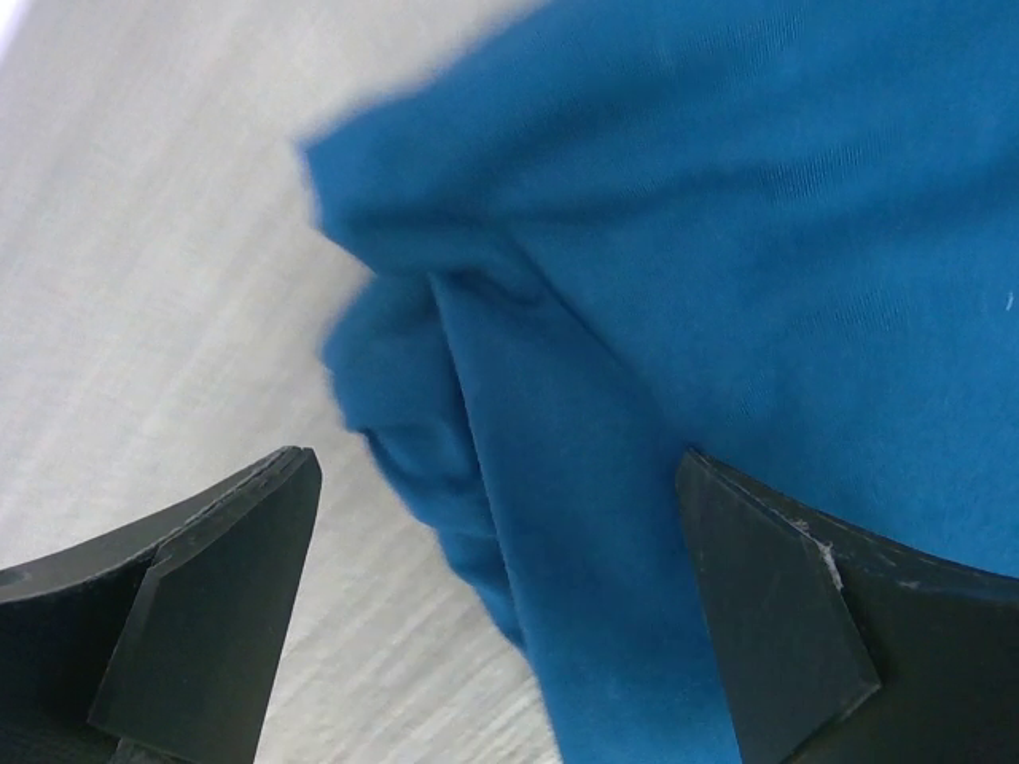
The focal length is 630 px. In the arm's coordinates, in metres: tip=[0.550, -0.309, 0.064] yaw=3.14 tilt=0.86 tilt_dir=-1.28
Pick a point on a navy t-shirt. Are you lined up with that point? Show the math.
Navy t-shirt: at (669, 319)
Going straight down, the gripper lands at: (496, 462)
Gap right in the image ≈ 0.039 m
Gap up in the image ≈ 0.034 m
Image right, in the arm's axes = (cos(yaw), sin(yaw)) = (cos(3.14), sin(3.14)) = (-1.000, 0.002)
Image up, in the arm's axes = (-sin(yaw), cos(yaw)) = (-0.002, -1.000)
Move = gap right · image right + gap up · image up = 0.039 · (-1.000, 0.002) + 0.034 · (-0.002, -1.000) = (-0.039, -0.034) m
Goal = tip + move = (0.550, -0.309) + (-0.039, -0.034) = (0.511, -0.343) m
Length of the move = √((-0.039)² + (-0.034)²) = 0.052 m
Lined up (within 0.02 m)? 0.052 ≥ 0.02, so no
